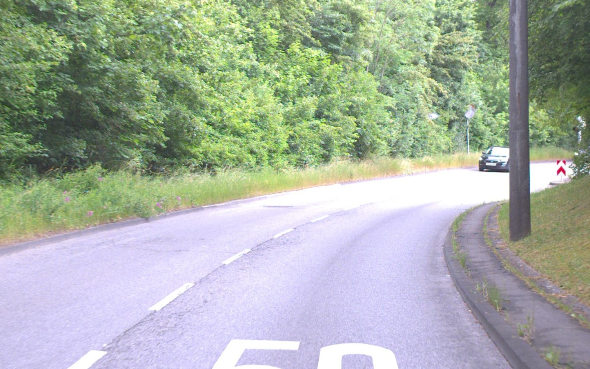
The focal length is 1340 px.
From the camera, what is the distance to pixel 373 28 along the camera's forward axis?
60148mm

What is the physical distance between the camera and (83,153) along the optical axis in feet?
101

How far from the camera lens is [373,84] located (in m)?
61.8

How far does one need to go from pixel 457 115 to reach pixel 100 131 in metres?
45.0

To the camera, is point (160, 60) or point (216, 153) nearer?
point (160, 60)

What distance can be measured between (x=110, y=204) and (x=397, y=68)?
147 ft

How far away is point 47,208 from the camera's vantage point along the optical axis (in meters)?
23.4

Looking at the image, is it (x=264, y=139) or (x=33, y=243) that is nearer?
(x=33, y=243)

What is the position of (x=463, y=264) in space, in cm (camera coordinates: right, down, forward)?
(252, 119, 2019)

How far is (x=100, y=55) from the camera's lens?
91.8 feet

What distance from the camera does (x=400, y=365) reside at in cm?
1084

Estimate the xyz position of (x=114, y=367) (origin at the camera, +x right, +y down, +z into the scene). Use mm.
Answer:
(-1384, 1396, 10287)

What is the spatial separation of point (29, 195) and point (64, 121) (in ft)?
12.3

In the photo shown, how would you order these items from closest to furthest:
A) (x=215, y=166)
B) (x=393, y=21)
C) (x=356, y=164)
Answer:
(x=215, y=166) → (x=356, y=164) → (x=393, y=21)

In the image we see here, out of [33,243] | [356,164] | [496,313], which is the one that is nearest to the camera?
[496,313]

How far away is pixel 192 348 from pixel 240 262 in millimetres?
9347

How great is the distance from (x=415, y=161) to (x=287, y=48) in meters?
18.1

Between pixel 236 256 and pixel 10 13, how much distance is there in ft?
18.8

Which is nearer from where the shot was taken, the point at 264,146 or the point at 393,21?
the point at 264,146

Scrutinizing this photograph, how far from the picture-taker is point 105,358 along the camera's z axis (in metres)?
10.7

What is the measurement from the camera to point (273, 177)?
4562 centimetres

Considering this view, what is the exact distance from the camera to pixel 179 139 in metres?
41.8

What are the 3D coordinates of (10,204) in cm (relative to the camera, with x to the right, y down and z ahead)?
(-501, 35, 2357)
